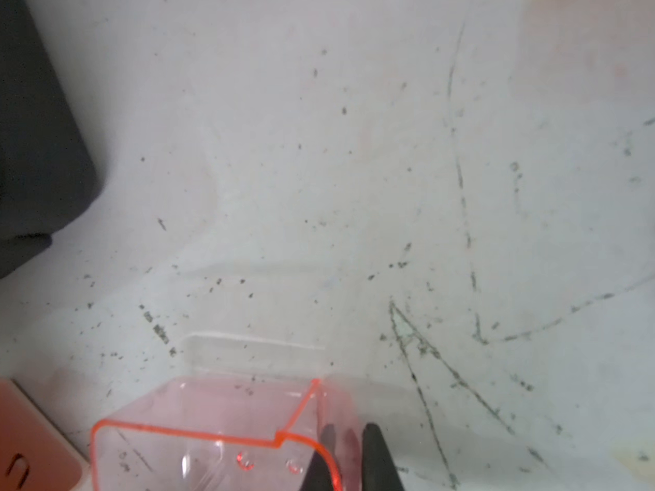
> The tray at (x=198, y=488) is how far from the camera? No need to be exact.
About 12cm.
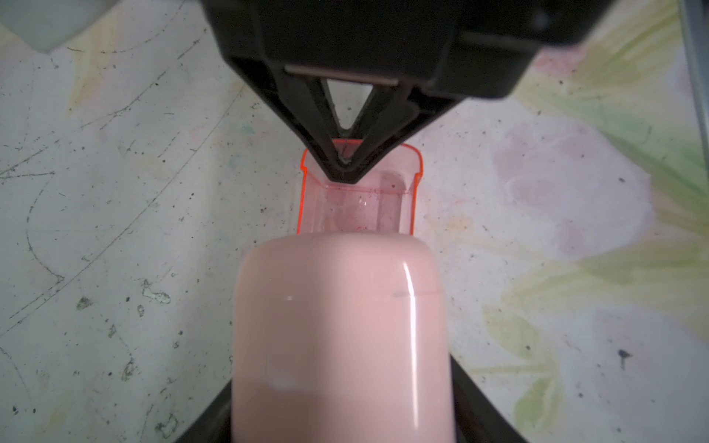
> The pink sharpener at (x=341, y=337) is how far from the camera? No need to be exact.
About 5cm.
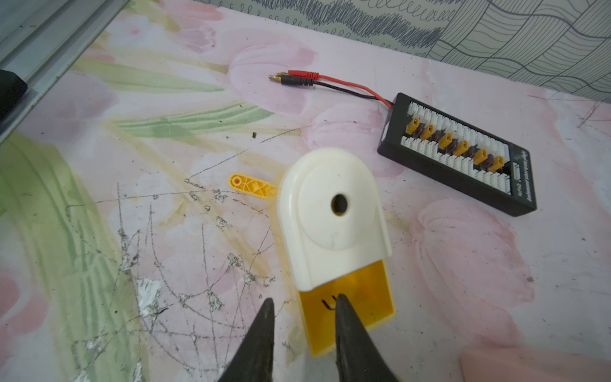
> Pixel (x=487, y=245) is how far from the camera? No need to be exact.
About 18cm.
